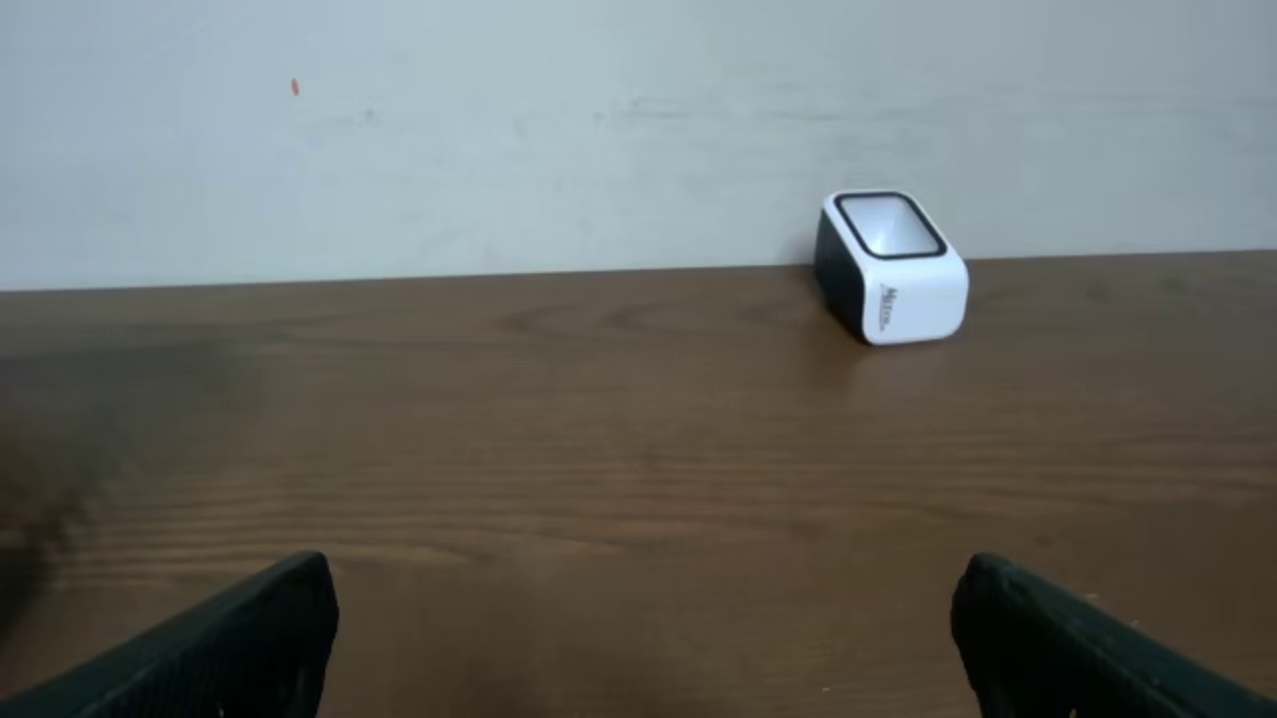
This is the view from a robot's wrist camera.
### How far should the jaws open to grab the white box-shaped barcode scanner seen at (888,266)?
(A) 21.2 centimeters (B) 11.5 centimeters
B

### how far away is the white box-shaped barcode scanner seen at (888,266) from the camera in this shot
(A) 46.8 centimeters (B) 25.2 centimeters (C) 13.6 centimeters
A

